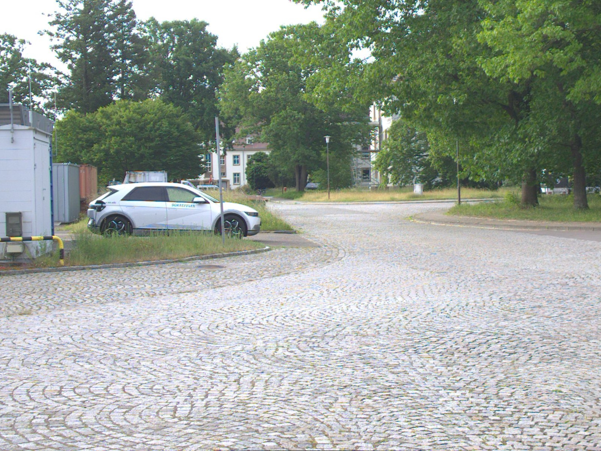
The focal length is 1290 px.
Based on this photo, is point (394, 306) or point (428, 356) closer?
point (428, 356)

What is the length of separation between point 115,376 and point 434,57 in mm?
35314

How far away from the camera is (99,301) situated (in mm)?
19317

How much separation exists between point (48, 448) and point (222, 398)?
6.41 ft

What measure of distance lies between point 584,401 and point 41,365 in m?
4.68

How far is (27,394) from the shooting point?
31.9ft

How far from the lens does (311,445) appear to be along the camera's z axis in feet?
25.0

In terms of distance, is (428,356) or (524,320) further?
(524,320)

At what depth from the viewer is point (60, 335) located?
1362cm

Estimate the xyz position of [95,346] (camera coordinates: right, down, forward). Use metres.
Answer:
(-1.97, 1.16, 12.41)

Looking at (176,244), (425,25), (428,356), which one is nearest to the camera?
(428,356)

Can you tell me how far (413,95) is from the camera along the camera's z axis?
4879 centimetres

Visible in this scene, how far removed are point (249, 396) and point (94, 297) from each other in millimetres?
10890

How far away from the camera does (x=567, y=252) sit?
26856 mm

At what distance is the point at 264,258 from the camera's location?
28006 mm

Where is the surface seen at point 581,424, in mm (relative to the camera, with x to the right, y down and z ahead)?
(1860, 1312, 8530)

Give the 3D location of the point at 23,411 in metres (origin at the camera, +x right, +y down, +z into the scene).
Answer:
(-1.91, 1.27, 8.89)

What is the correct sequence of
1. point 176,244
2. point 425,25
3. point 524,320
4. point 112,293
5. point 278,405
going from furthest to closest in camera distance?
point 425,25 > point 176,244 > point 112,293 > point 524,320 > point 278,405

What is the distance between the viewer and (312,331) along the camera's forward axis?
13355 millimetres

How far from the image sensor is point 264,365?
11026mm

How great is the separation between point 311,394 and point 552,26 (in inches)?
1354

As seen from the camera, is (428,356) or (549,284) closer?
(428,356)

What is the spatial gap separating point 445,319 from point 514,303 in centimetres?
171
